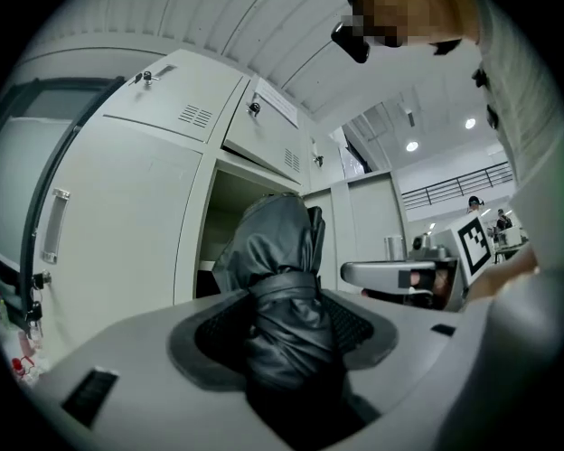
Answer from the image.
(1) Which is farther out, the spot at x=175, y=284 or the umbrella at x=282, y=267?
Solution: the spot at x=175, y=284
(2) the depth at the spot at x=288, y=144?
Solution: 399 mm
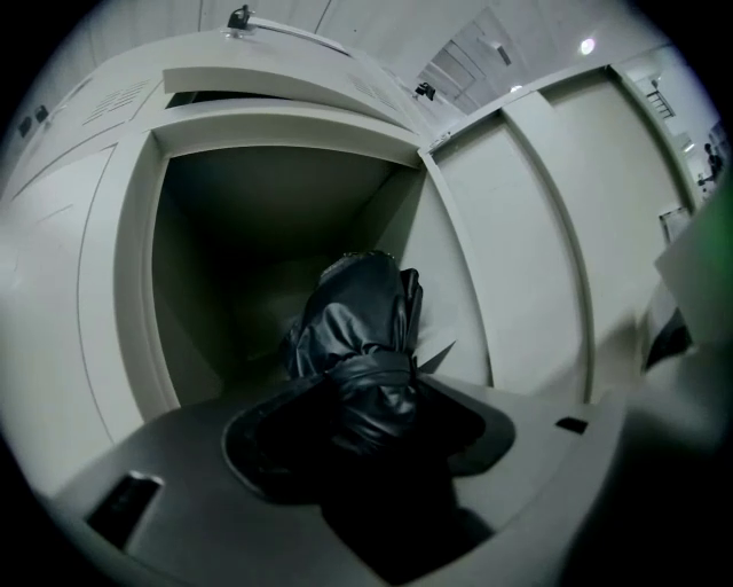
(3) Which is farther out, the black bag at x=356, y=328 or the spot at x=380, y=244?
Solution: the spot at x=380, y=244
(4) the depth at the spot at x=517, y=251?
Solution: 129 mm
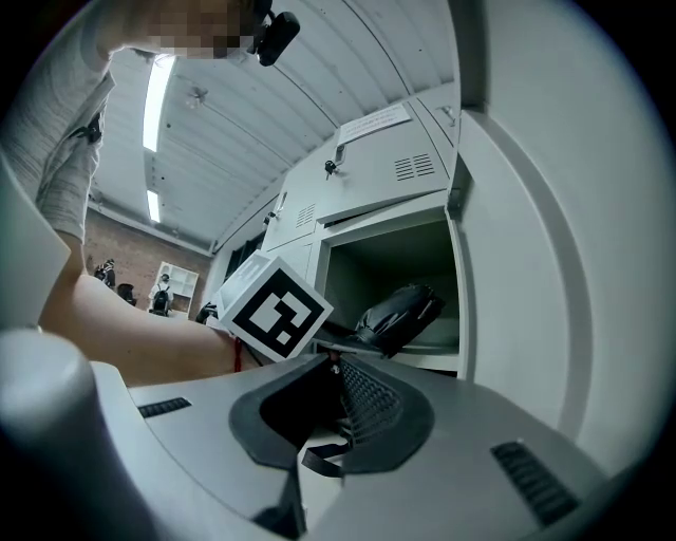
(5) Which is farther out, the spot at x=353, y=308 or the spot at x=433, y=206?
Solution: the spot at x=353, y=308
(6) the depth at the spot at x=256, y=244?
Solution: 2965 mm
